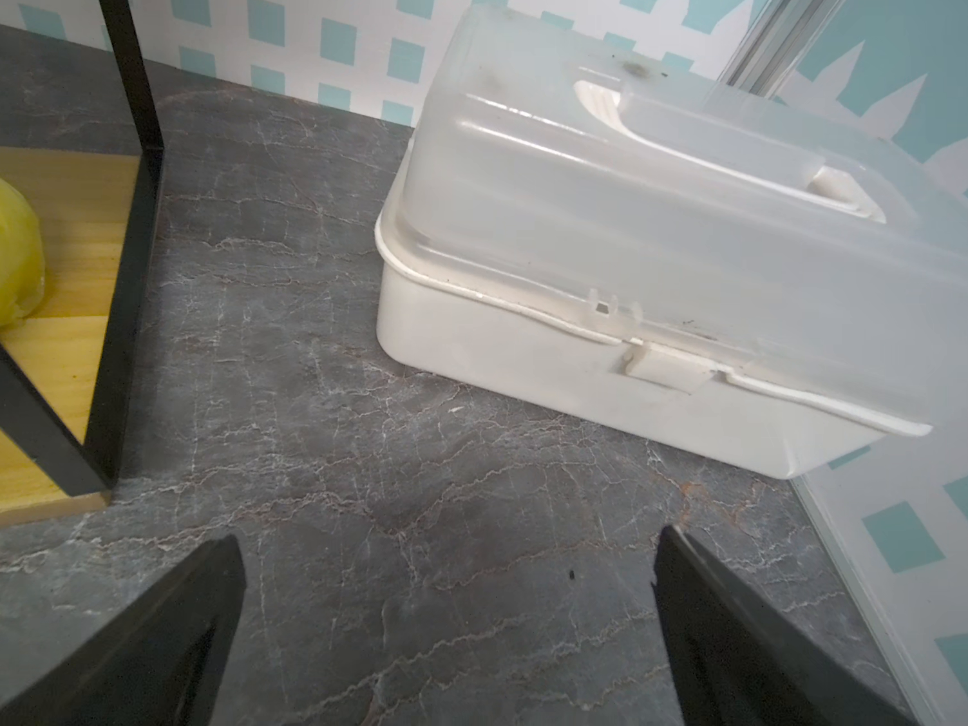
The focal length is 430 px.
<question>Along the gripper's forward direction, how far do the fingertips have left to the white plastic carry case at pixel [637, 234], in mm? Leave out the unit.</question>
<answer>90</answer>
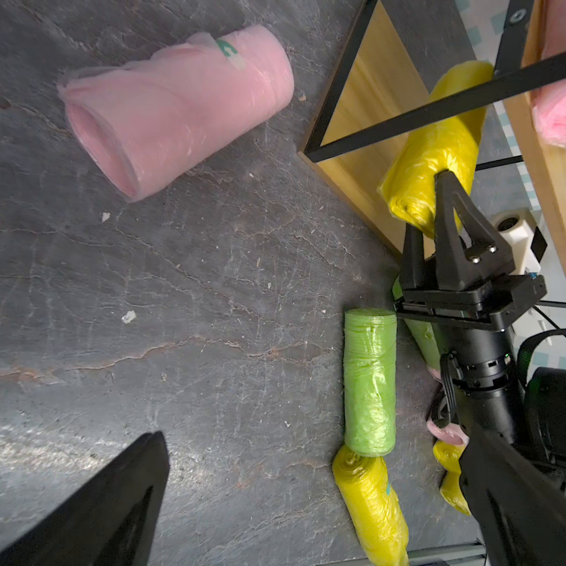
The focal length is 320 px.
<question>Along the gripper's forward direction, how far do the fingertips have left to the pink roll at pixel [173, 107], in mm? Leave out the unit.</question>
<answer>129</answer>
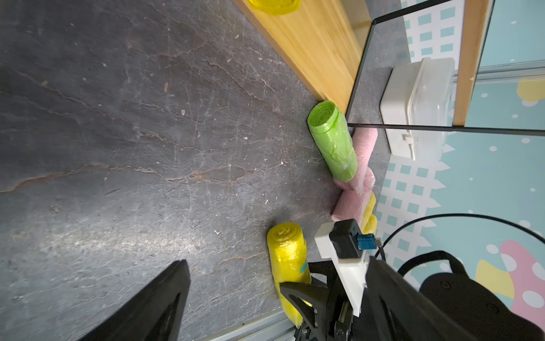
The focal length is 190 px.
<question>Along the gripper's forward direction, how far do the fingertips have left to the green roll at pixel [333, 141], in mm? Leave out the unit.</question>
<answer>201</answer>
